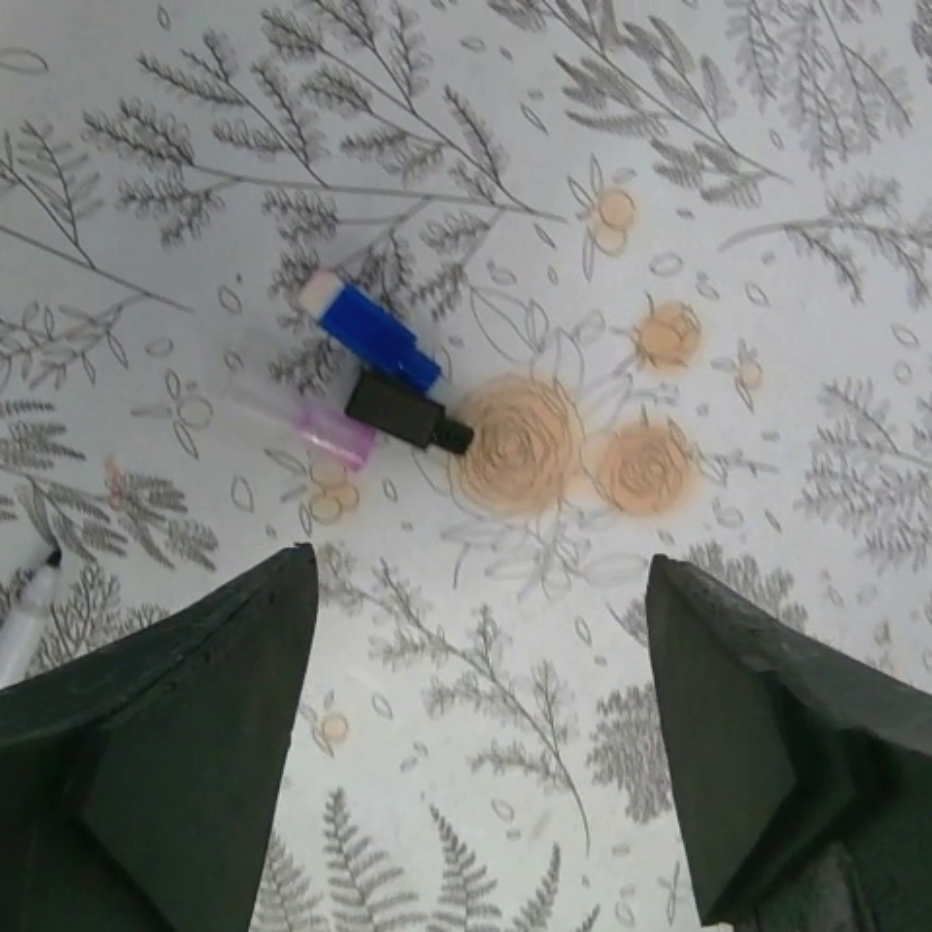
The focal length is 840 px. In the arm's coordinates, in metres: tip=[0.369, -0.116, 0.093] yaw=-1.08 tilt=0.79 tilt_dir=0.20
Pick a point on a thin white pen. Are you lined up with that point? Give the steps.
Thin white pen: at (28, 616)
Where the gripper would land, going straight down: (394, 507)
Gap right in the picture ≈ -0.091 m
Gap up in the picture ≈ -0.023 m
Picture right, in the arm's axes = (cos(yaw), sin(yaw)) = (cos(-1.08), sin(-1.08)) = (0.471, -0.882)
Picture up, in the arm's axes = (-sin(yaw), cos(yaw)) = (0.882, 0.471)
Move = gap right × picture right + gap up × picture up = -0.091 × (0.471, -0.882) + (-0.023) × (0.882, 0.471) = (-0.063, 0.069) m
Target = tip + move = (0.369, -0.116) + (-0.063, 0.069) = (0.306, -0.047) m
Distance to move = √((-0.063)² + 0.069²) = 0.093 m
Lined up (within 0.02 m)? 0.093 ≥ 0.02, so no
